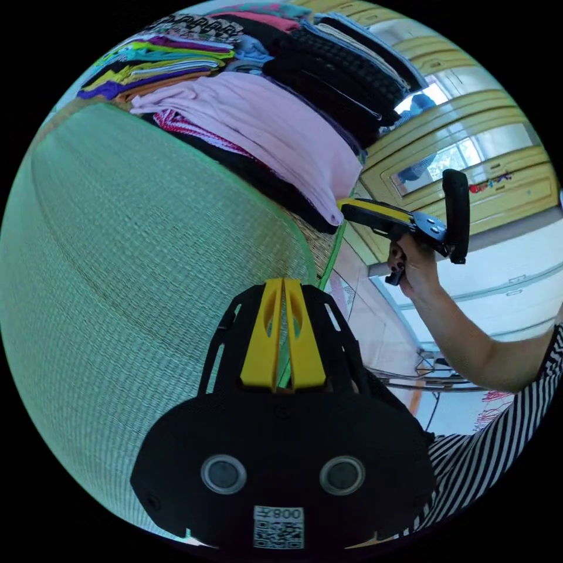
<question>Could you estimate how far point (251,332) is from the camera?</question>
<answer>approx. 82 mm</answer>
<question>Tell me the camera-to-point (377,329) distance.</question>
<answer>approx. 1516 mm</answer>
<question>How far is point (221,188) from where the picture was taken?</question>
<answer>approx. 240 mm</answer>
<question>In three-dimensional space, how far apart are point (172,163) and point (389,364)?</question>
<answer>approx. 2301 mm</answer>
